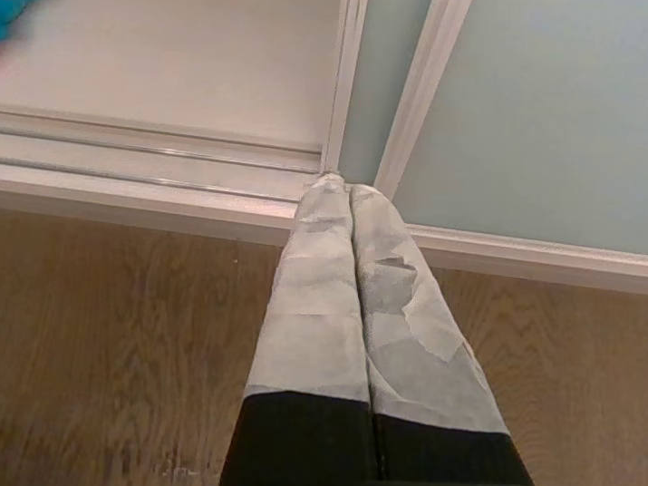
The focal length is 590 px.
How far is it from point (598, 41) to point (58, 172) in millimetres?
593

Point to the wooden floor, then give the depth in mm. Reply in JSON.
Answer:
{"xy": [72, 340], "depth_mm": 691}

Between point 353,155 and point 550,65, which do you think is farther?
point 353,155

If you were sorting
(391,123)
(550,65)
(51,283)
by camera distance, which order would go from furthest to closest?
(51,283) > (391,123) > (550,65)

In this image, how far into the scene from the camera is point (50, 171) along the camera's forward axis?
2.279ft

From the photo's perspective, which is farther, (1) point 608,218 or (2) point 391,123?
(1) point 608,218

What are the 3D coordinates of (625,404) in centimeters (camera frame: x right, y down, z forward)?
(37.0, 19.9, 73.6)

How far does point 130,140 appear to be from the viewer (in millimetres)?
715

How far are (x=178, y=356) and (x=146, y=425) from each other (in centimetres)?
8.6

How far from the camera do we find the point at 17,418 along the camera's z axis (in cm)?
65.4

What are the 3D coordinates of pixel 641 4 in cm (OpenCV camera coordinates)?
(20.0, -15.1, 37.3)

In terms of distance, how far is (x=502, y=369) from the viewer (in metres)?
0.732

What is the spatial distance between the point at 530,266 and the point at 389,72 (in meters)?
0.372

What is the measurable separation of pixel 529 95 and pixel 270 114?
14.20 inches

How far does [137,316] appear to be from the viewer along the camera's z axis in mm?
710

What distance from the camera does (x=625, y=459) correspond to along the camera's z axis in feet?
2.338

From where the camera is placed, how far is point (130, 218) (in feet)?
2.433

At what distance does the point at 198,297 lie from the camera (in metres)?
0.725
